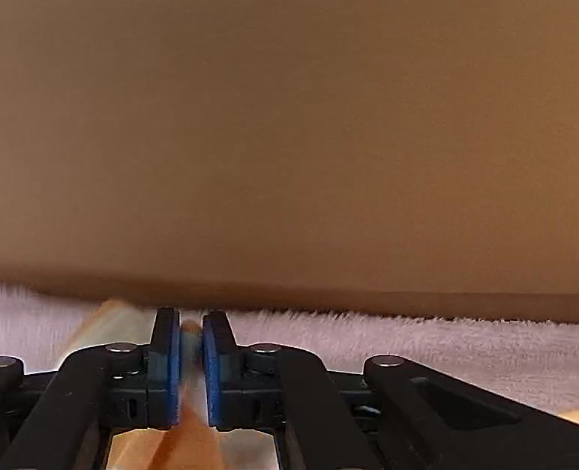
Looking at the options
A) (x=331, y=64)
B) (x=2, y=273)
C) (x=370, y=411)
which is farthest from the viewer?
(x=2, y=273)

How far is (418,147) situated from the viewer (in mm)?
130

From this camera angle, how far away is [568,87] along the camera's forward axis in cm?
11.0

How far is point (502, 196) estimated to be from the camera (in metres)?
0.139

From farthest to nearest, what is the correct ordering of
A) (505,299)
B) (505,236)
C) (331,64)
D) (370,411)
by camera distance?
1. (505,299)
2. (505,236)
3. (331,64)
4. (370,411)

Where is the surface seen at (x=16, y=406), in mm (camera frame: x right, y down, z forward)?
(-44, 30, 82)

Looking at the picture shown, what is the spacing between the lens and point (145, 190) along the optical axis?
6.02 inches

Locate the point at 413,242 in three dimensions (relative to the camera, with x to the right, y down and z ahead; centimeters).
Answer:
(3.6, 0.2, 15.8)

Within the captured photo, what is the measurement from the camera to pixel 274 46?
112 millimetres

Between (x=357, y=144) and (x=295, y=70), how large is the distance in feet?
0.082

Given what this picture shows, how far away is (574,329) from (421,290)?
0.065 metres

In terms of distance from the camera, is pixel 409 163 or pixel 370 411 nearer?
pixel 370 411

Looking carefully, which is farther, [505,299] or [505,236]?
[505,299]

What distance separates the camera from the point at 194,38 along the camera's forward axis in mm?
112

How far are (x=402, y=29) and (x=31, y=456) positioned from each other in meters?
0.099

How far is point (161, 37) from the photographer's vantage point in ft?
0.369

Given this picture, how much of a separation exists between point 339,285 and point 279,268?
0.067ft

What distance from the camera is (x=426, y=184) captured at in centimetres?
13.9

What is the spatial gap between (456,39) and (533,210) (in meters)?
0.059

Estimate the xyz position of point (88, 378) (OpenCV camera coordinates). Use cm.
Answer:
(-3.3, 2.5, 8.7)

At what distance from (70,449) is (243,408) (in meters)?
0.041

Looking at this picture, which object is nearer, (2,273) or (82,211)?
(82,211)

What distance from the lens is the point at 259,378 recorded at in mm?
105
